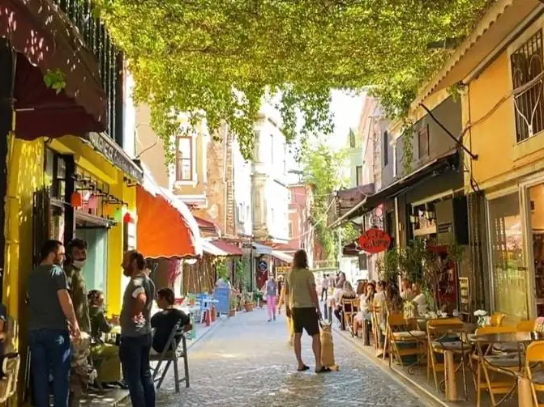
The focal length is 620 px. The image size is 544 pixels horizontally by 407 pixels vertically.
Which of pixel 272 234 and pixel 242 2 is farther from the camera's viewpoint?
pixel 272 234

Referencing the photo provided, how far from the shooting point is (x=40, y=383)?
5.77 metres

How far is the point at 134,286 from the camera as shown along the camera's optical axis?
21.4 ft

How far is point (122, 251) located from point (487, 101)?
23.1ft

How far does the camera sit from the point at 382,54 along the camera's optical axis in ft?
34.4

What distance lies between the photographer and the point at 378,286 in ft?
40.4

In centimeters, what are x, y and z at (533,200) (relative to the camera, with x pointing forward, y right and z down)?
(917, 387, -5)

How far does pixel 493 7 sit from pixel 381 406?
4869mm

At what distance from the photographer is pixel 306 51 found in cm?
1032

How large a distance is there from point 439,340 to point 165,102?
6.98m

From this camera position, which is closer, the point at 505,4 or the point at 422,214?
the point at 505,4

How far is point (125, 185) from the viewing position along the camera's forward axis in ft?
39.3

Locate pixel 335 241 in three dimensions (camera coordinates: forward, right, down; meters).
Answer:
(48.54, 4.95, 2.98)

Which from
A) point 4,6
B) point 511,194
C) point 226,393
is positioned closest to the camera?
point 4,6

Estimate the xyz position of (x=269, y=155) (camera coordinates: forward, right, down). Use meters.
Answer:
(39.91, -0.15, -3.07)

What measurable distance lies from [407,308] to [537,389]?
16.8 ft

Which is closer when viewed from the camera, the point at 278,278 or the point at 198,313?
the point at 198,313

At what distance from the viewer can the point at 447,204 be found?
499 inches

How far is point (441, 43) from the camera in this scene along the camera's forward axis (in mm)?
9300

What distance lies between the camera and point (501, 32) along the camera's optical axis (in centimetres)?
862

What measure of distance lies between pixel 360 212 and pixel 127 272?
11.2 meters

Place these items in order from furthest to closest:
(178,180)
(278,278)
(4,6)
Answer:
(278,278) > (178,180) > (4,6)

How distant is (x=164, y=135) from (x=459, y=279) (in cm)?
644
